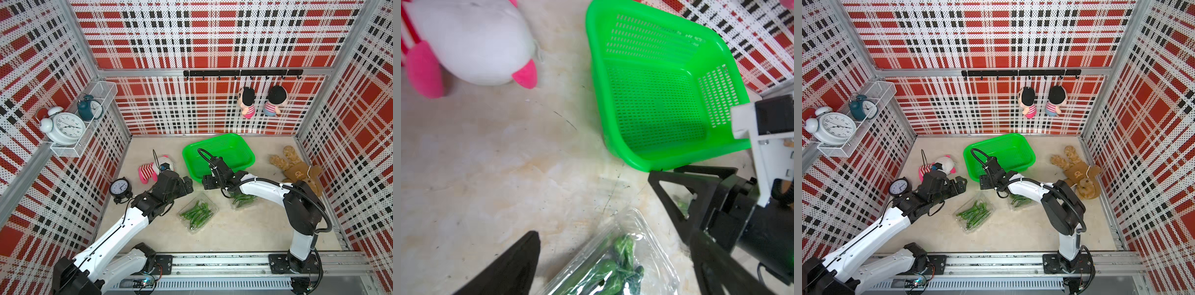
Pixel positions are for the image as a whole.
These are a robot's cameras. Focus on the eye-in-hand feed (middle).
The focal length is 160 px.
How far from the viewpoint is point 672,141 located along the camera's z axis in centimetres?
35.7

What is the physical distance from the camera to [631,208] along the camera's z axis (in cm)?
29.2

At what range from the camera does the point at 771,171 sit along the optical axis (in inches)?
5.58

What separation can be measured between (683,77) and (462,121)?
462mm

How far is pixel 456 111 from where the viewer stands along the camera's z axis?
0.24 metres

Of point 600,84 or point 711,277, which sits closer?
point 711,277

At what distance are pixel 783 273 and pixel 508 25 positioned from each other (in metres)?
0.36

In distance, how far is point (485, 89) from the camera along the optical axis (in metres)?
0.25

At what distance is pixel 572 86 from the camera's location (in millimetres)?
305

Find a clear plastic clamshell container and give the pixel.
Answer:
(646,237)

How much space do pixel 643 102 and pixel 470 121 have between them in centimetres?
29.6

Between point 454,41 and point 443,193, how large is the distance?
160 millimetres

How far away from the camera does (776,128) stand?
0.13 metres

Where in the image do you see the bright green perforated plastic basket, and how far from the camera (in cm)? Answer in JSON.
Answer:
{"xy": [630, 159], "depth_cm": 20.4}

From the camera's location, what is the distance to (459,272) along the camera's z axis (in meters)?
0.20

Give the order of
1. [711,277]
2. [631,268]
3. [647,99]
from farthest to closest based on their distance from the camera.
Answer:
[647,99]
[631,268]
[711,277]

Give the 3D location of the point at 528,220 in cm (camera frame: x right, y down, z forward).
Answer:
(-9.2, 9.2, 23.6)

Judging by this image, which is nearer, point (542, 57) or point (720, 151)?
point (720, 151)

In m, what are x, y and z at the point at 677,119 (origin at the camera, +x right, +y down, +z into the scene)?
(0.190, -0.062, 0.374)
